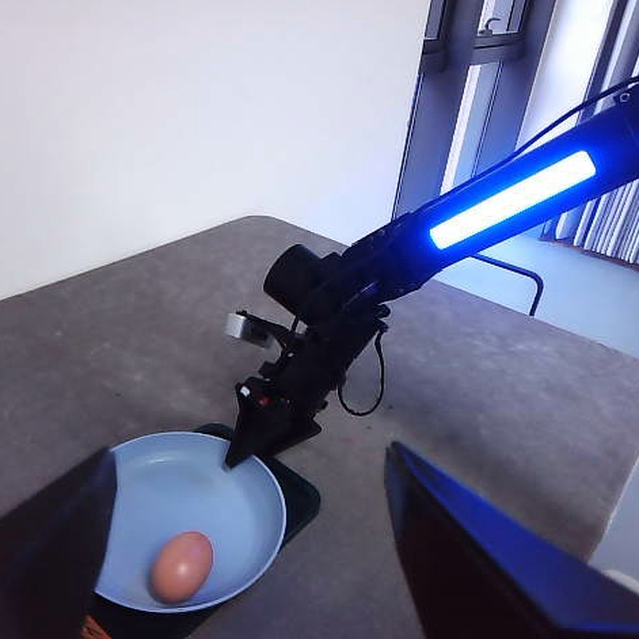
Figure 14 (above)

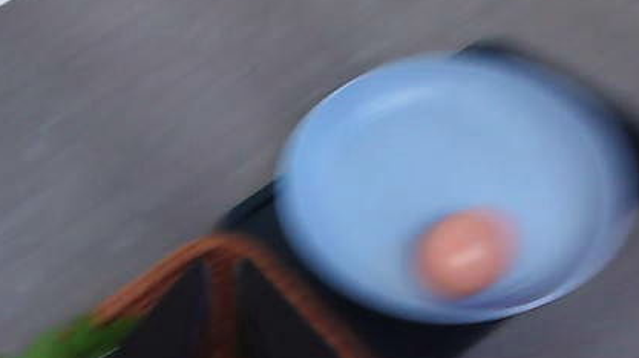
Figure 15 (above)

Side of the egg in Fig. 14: left.
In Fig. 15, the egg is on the right.
